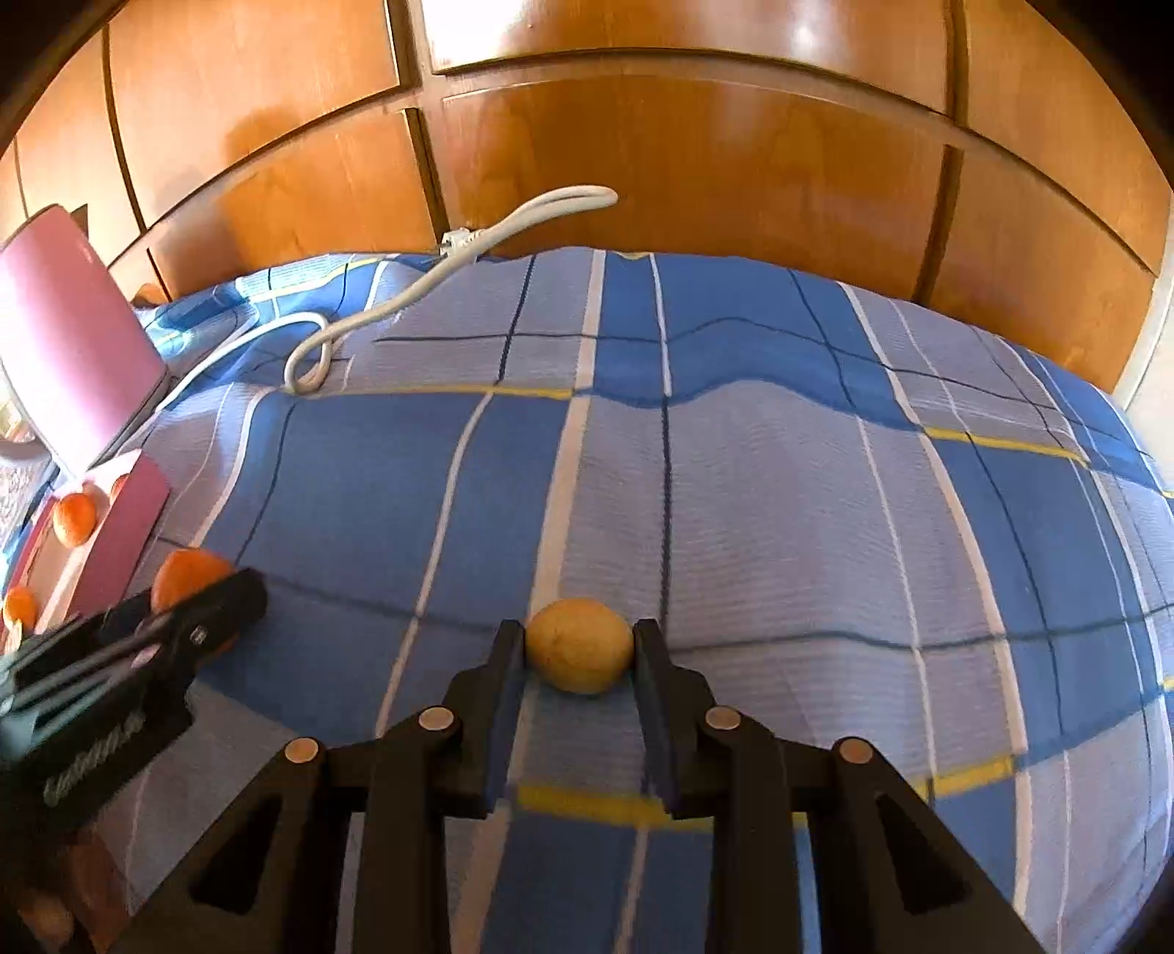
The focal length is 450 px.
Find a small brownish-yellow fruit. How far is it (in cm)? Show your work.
Location: (580, 643)
Edge pixels: (540, 611), (618, 677)
Apparent size = sqrt((618 - 540)^2 + (677 - 611)^2) = 102 px
Actual size: about 2.7 cm
Distance from the camera = focal length * actual size / apparent size = 450 * 2.7 / 102 = 11.9 cm
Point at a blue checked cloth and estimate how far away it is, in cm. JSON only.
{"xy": [899, 531], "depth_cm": 13.9}
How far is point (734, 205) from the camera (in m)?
0.250
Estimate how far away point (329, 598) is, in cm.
14.2
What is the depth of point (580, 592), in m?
0.139
